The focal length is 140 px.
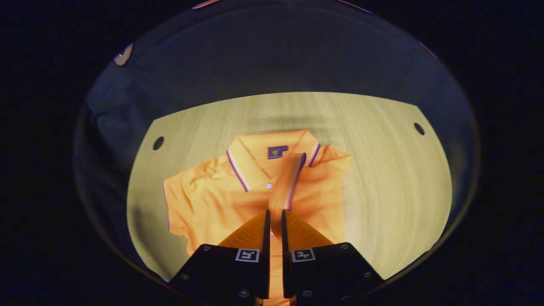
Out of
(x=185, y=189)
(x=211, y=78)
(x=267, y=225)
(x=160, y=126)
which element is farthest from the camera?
(x=160, y=126)

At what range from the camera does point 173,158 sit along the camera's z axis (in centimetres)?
26.7

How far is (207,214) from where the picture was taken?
20.5 centimetres

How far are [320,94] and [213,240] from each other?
45.7 centimetres

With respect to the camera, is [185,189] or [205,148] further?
[205,148]

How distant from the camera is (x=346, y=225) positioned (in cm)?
17.1

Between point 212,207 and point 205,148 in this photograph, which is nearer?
point 212,207

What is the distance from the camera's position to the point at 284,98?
1.089 feet

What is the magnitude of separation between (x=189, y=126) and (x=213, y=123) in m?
0.080

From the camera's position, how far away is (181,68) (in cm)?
21.1

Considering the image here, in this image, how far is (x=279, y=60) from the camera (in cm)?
23.4

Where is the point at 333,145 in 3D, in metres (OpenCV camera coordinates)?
(0.121, -0.024, 0.253)

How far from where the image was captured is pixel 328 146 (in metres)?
0.252

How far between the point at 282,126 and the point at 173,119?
355mm

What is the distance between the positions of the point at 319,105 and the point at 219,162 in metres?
0.280

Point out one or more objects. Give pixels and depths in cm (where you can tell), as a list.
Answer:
- wooden table (391, 182)
- orange shirt (204, 199): 21.5 cm

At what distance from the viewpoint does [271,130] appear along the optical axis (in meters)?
0.286

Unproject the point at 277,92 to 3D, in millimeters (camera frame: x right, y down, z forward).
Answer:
(14, -204, 342)
